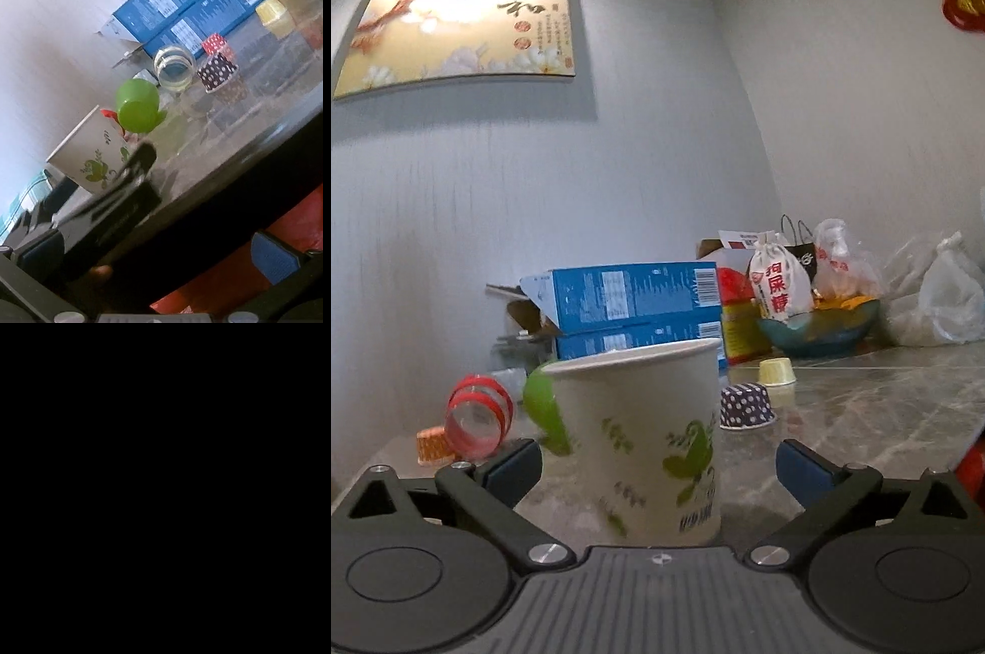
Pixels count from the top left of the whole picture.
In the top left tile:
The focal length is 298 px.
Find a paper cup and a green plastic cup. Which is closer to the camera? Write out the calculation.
Paper cup: at (92, 157), depth ≈ 23.1 cm
Green plastic cup: at (138, 106), depth ≈ 39.7 cm
Comparison: 23.1 < 39.7
Closer to the camera: paper cup
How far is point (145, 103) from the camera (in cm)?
39.5
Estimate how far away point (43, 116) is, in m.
0.926
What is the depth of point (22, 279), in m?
0.071
